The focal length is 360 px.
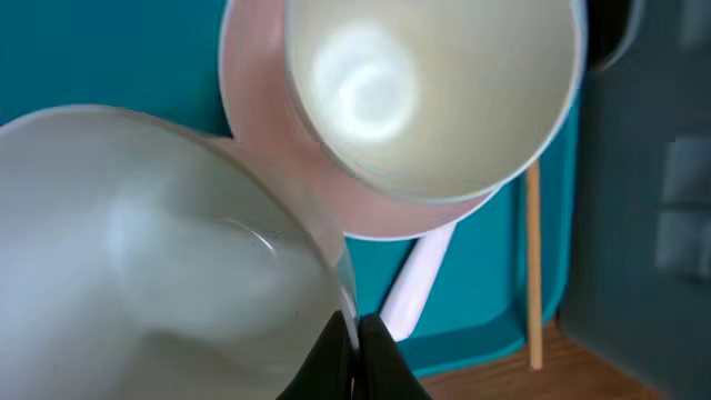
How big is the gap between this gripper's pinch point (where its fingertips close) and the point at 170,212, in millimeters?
71

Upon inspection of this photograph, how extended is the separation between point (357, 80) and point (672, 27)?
13.1cm

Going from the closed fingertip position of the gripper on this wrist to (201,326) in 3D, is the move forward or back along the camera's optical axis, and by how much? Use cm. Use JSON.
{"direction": "forward", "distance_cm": 3.0}

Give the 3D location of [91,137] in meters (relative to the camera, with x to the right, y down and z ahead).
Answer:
(-0.073, -0.017, 0.098)

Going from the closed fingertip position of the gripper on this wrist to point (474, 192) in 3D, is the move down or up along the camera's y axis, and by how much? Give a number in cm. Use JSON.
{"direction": "up", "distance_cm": 3.6}

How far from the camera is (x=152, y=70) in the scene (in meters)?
0.155

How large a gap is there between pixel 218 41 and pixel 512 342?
8.56 inches

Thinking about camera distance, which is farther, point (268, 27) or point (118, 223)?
point (268, 27)

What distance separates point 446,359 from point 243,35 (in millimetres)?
191

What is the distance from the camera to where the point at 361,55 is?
157 millimetres

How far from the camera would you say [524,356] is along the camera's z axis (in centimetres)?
22.6

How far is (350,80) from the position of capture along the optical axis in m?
0.159

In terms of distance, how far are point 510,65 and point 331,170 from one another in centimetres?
8.6

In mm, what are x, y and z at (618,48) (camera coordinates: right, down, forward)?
(123, -72, 168)

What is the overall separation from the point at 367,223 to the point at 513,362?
154 mm

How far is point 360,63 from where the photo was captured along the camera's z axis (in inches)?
6.22

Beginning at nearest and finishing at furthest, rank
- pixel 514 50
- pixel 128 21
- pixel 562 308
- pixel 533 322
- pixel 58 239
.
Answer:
pixel 58 239, pixel 514 50, pixel 128 21, pixel 533 322, pixel 562 308

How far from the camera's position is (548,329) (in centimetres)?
22.7

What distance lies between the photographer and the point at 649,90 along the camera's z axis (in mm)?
158

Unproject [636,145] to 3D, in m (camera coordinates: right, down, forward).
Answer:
(0.130, -0.026, 0.166)

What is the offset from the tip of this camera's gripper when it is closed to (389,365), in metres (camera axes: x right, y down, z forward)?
(0.007, -0.004, -0.030)

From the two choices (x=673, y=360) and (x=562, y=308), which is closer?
(x=673, y=360)

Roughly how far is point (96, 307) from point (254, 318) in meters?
0.050

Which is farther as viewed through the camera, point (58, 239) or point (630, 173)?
point (630, 173)

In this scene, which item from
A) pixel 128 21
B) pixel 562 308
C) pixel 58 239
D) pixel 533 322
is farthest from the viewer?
pixel 562 308

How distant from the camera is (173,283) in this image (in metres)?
0.124

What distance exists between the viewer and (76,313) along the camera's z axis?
0.111m
